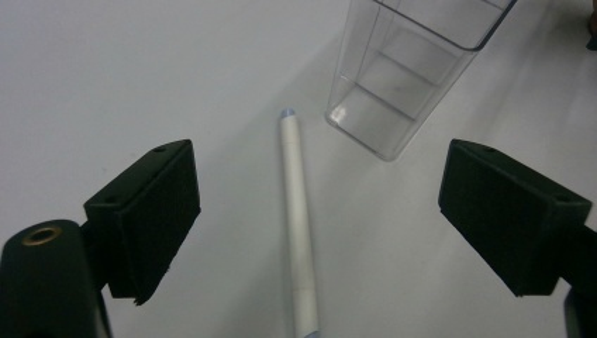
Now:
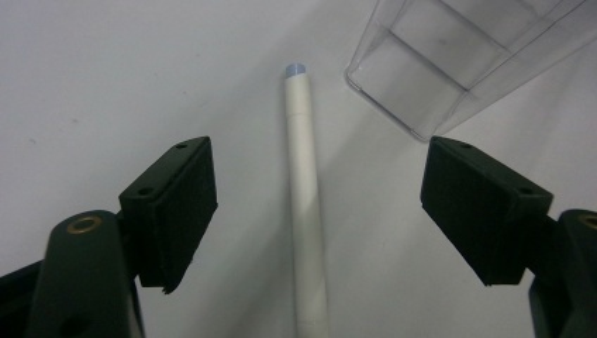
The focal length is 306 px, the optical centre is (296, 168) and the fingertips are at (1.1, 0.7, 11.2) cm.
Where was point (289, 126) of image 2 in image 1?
[283, 152]
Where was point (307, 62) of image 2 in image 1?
[296, 108]
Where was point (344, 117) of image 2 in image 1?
[325, 145]
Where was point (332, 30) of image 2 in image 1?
[315, 85]
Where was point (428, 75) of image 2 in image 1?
[387, 112]
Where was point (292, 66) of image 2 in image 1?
[285, 110]
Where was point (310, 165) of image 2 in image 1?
[299, 179]
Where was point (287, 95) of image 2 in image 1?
[282, 130]
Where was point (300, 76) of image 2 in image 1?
[291, 117]
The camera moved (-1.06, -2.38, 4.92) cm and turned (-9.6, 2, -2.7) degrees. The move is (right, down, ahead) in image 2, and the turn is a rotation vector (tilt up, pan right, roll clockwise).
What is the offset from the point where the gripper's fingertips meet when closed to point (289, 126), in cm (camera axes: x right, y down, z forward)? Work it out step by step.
Match in image 1: (283, 152)
Lens distortion: small
Corrected for the turn = (283, 152) rotated by (9.6, -2, 2.7) degrees = (274, 99)
Shift in y = 99 − 126 = -27 px
Pixels from centre = 99 − 168 = -69 px
Depth = (focal length × move down − pixels from centre × move ahead) / shift = (306 × (-2.38) − (-69) × 4.92) / (-27) = (-728.28 − (-339.48)) / (-27) = -388.8 / (-27) = 14.4 cm
Right of the camera = (x − centre x) × depth / focal length = (289 − 296) × 14.4 / 306 = -0.3 cm
Down from the camera = (y − centre y) × depth / focal length = (126 − 168) × 14.4 / 306 = -2.0 cm
Offset = (right, down, depth) − fingertips = (-0.3, -2.0, 14.4) − (1.1, 0.7, 11.2) = (-1.4, -2.7, 3.2) cm
Between the fingers? no
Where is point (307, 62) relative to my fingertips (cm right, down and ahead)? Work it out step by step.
Match in image 1: (296, 108)
Lens distortion: small
Corrected for the turn = (296, 108) rotated by (9.6, -2, 2.7) degrees = (289, 52)
Shift in x = 289 − 307 = -18 px
Pixels from centre = 289 − 296 = -7 px
Depth = (focal length × move right − pixels from centre × move ahead) / shift = (306 × (-1.06) − (-7) × 4.92) / (-18) = (-324.36 − (-34.44)) / (-18) = -289.92 / (-18) = 16.1 cm
Right of the camera = (x − centre x) × depth / focal length = (307 − 296) × 16.1 / 306 = 0.6 cm
Down from the camera = (y − centre y) × depth / focal length = (62 − 168) × 16.1 / 306 = -5.6 cm
Offset = (right, down, depth) − fingertips = (0.6, -5.6, 16.1) − (1.1, 0.7, 11.2) = (-0.5, -6.3, 4.9) cm
Between the fingers? no
